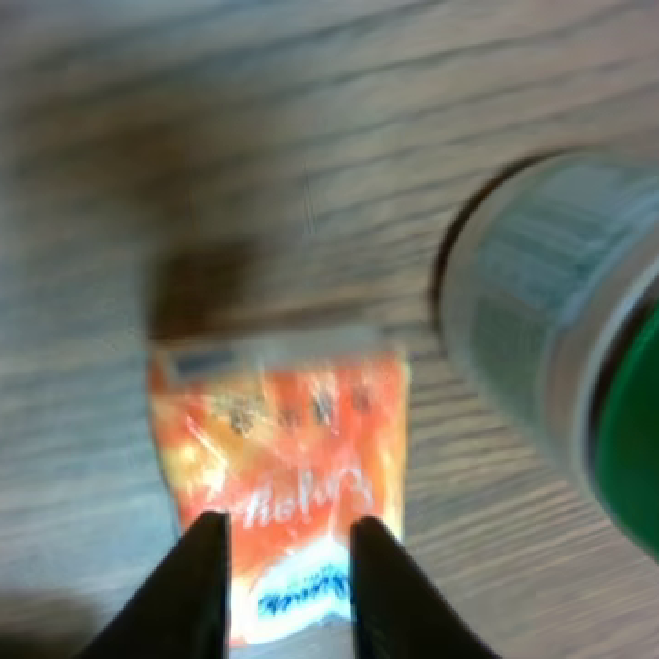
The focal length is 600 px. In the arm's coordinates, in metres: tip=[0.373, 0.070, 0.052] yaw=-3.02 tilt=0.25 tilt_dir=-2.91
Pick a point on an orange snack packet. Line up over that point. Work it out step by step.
Orange snack packet: pixel (279, 405)
Going straight down, the gripper lands at: (269, 467)
Gap right in the image ≈ 0.002 m
Gap up in the image ≈ 0.013 m
Image right, in the arm's axes = (cos(yaw), sin(yaw)) = (cos(-3.02), sin(-3.02)) = (-0.993, -0.121)
Image up, in the arm's axes = (-sin(yaw), cos(yaw)) = (0.121, -0.993)
Move = gap right × image right + gap up × image up = 0.002 × (-0.993, -0.121) + 0.013 × (0.121, -0.993) = (0.000, -0.013) m
New position = tip + move = (0.373, 0.070) + (0.000, -0.013) = (0.373, 0.057) m
Length of the move = √(0.000² + (-0.013)²) = 0.013 m
Already lined up (within 0.02 m)? 0.013 < 0.02, so yes
